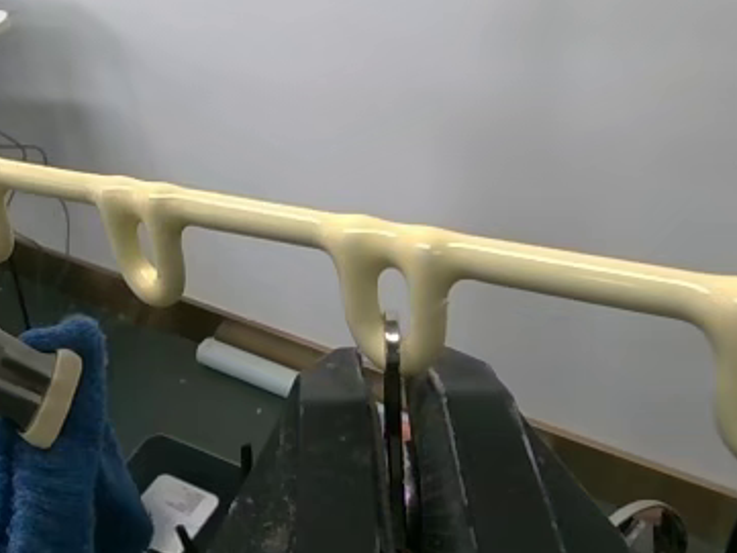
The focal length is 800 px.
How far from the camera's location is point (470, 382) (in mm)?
84

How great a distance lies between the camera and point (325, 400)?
80 mm

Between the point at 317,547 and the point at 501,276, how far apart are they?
4.0 cm

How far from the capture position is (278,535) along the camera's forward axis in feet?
0.212

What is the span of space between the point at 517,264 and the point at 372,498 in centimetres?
3.4

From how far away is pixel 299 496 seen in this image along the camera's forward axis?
0.221 ft

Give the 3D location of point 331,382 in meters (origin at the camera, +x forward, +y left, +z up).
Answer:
(0.083, 0.004, -0.011)

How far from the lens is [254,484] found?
0.071 meters

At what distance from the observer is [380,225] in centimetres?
9.7

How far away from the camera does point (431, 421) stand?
0.265 ft

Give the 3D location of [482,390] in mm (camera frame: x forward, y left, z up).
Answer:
(83, -12, -12)

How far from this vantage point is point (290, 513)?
0.217 ft

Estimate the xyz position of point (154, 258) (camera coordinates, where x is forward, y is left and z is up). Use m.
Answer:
(0.110, 0.030, 0.003)

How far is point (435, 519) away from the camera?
0.238 ft
